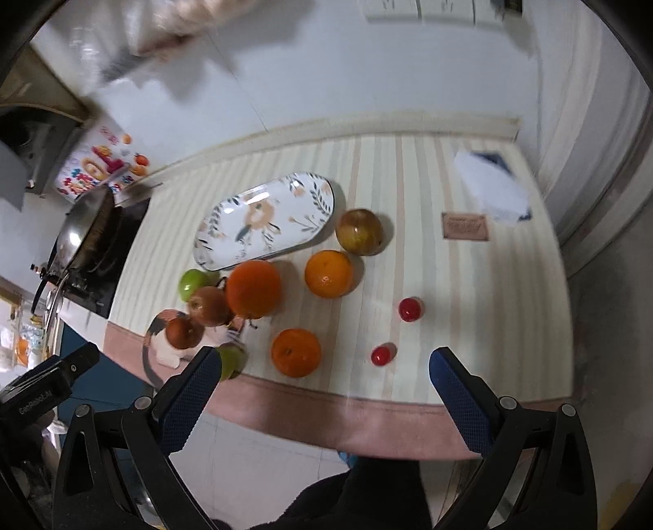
Operator: I'd like the distance from the camera to the cherry tomato @ (x=382, y=356).
Robot: 11.0 inches.
Operator: From where this photo was taken, how far away is the brown card @ (x=465, y=226)?
Robot: 12.9 inches.
Operator: The tiled wall @ (x=327, y=69) closer than 10 inches to the lens? (Y/N)
Robot: N.
Operator: Is it the case that the surface at (x=451, y=115) lies farther from the camera than the surface at (x=460, y=304)? (Y/N)
Robot: Y.
Operator: Range to the surface at (x=321, y=386)?
Robot: 11.8 inches.
